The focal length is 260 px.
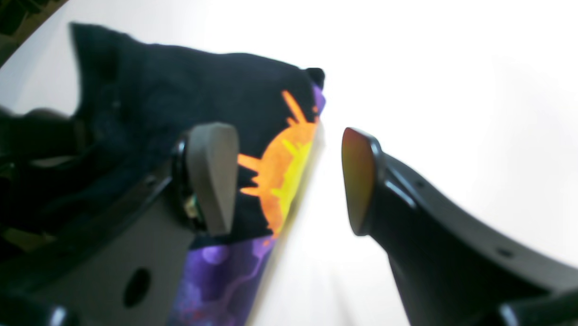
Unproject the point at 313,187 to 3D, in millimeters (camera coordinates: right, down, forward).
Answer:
(21, 21, 216)

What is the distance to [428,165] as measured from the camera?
0.596 ft

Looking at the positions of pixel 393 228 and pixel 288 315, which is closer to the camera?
pixel 393 228

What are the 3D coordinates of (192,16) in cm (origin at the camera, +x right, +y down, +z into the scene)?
(-11.6, -17.5, 30.8)

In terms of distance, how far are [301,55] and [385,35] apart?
3.11 inches

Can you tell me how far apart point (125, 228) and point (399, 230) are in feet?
0.24

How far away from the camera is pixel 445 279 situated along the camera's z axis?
0.199 feet

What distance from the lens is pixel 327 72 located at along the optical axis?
23.5 centimetres

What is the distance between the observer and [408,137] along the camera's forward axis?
0.634 ft

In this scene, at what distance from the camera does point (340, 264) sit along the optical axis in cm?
19.1

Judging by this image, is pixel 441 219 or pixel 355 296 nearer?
pixel 441 219

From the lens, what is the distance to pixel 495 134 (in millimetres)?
180

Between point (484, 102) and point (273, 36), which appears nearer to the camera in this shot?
point (484, 102)

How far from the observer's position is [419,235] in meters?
0.07

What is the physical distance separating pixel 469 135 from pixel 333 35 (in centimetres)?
15.0

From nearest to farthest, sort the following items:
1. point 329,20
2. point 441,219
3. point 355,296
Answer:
point 441,219, point 355,296, point 329,20

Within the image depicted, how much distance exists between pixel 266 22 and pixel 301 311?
0.905ft

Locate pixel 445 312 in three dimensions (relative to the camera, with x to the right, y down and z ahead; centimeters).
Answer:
(3.8, 3.6, 6.2)

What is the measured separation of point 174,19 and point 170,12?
0.02 metres

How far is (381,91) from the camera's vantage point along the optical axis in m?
0.21

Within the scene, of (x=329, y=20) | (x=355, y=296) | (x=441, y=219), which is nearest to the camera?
(x=441, y=219)

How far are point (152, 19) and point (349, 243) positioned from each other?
0.35 m

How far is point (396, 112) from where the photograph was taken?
204mm
